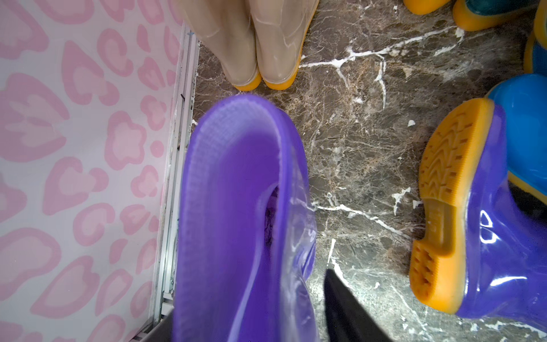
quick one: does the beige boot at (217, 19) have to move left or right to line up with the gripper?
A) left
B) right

B)

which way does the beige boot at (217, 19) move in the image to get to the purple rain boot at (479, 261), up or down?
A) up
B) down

B)

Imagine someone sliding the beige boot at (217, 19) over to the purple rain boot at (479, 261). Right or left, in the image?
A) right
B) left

A)

